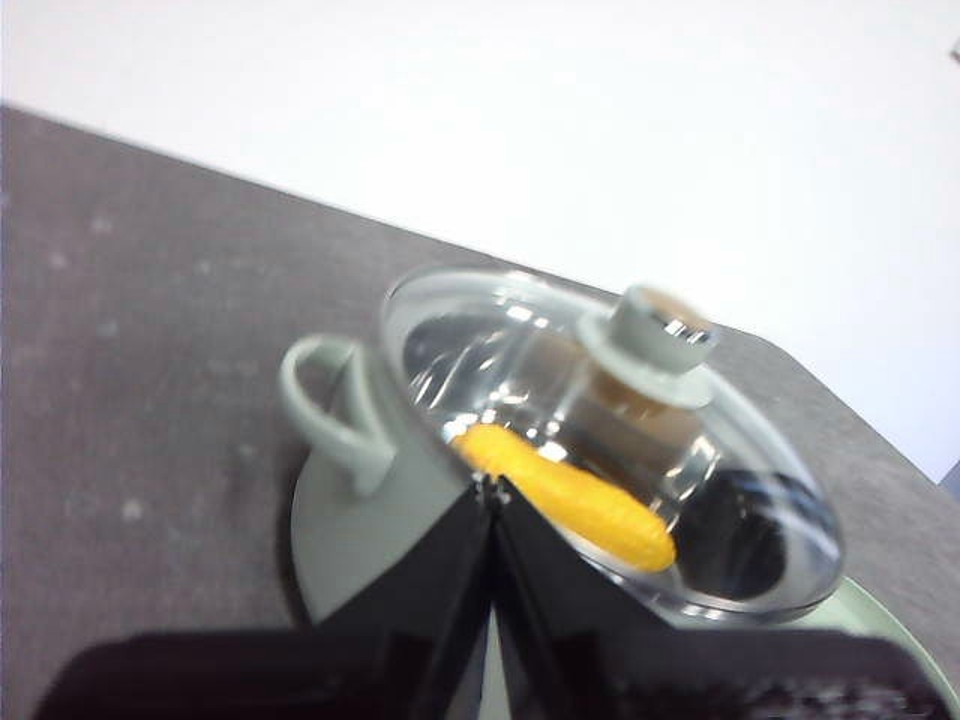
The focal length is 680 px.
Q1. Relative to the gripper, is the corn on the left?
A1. nope

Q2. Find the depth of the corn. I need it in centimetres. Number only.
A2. 34.5

